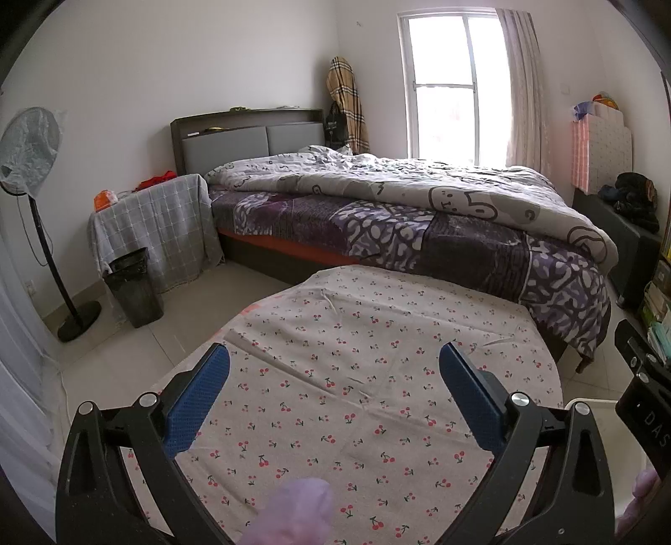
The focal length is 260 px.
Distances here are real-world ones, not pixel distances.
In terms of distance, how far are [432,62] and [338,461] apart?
9.887 ft

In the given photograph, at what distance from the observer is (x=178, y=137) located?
4.153 ft

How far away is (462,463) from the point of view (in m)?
0.218

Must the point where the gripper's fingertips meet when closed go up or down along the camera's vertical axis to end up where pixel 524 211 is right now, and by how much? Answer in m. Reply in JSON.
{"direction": "up", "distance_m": 0.201}

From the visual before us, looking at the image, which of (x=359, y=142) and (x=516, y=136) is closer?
(x=516, y=136)

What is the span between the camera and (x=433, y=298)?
19.42 inches

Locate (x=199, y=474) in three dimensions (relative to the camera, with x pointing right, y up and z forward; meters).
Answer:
(-0.171, -0.251, 0.218)

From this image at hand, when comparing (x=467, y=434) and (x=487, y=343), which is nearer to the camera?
(x=467, y=434)

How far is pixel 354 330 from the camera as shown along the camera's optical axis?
45.0cm

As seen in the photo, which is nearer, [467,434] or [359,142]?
[467,434]

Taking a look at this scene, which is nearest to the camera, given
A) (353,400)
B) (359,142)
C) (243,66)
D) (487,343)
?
(353,400)

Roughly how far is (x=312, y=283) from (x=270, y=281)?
579 millimetres

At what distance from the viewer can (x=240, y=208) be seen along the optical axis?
1066mm

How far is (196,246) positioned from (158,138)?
2.807 feet

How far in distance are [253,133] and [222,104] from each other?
355mm

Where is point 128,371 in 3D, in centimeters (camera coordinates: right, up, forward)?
(-75.2, -35.0, 66.4)

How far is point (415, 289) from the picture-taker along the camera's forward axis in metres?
0.528

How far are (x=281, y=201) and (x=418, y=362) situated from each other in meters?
0.828

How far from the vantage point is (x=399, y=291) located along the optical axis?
52.8 cm

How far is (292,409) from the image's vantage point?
1.043ft

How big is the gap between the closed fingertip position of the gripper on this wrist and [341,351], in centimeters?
28.8

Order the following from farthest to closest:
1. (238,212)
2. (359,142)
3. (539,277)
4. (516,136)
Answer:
(359,142), (516,136), (238,212), (539,277)

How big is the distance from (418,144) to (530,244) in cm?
231.6

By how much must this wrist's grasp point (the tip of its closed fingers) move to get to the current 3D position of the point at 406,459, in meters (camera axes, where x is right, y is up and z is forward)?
(0.083, -0.182, 0.109)

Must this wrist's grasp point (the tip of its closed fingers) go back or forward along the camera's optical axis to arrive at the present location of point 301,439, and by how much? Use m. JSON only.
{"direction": "forward", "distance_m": 0.146}

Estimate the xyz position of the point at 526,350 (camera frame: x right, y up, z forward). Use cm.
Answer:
(32.7, -12.9, 34.1)

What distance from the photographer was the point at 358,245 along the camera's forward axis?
72.3 centimetres
